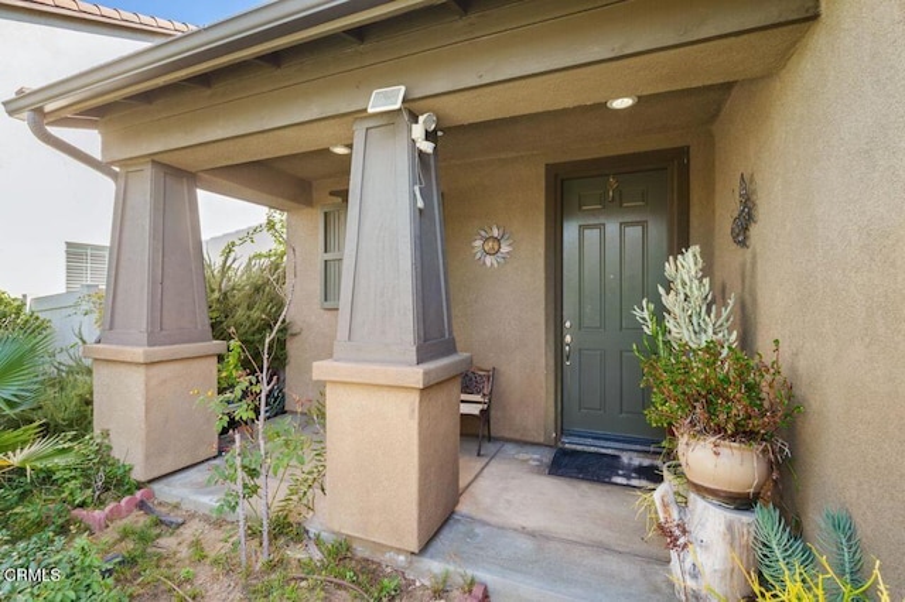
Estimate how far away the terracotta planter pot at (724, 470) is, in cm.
163.0
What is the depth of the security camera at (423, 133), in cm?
219.2
